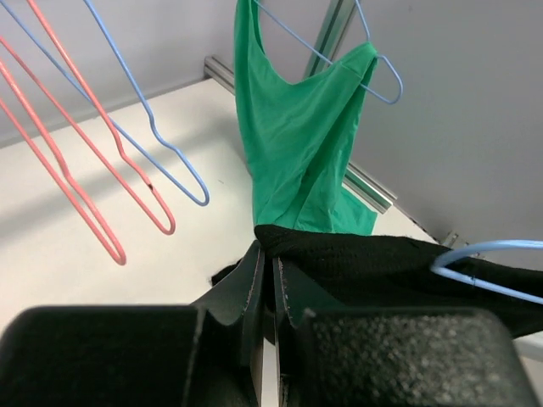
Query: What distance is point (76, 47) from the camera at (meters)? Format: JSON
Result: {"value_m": 0.612}
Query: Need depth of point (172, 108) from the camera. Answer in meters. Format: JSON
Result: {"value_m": 0.786}
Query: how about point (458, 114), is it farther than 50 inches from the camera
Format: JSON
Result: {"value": false}
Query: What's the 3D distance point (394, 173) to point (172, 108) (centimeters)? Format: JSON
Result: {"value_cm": 55.4}
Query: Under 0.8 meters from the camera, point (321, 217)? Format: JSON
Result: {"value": true}
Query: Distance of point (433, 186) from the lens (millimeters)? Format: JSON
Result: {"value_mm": 756}
